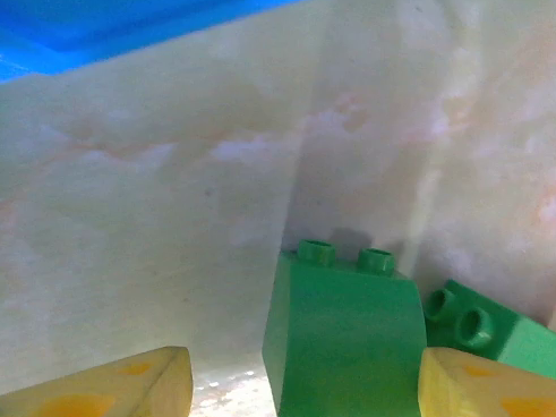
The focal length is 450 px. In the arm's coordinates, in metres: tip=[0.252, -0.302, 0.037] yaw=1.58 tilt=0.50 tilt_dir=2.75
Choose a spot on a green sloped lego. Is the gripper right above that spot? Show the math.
Green sloped lego: pixel (344, 339)
Going straight down, the gripper lands at: (304, 341)
Gap right in the picture ≈ 0.009 m
Gap up in the picture ≈ 0.001 m
Picture right, in the arm's axes = (cos(yaw), sin(yaw)) = (cos(1.58), sin(1.58)) = (-0.009, 1.000)
Picture up, in the arm's axes = (-sin(yaw), cos(yaw)) = (-1.000, -0.009)
Move = gap right × picture right + gap up × picture up = 0.009 × (-0.009, 1.000) + 0.001 × (-1.000, -0.009) = (-0.001, 0.009) m
New position = tip + move = (0.252, -0.302) + (-0.001, 0.009) = (0.251, -0.293) m
Distance to move = √((-0.001)² + 0.009²) = 0.009 m
Lined up (within 0.02 m)? 0.009 < 0.02, so yes
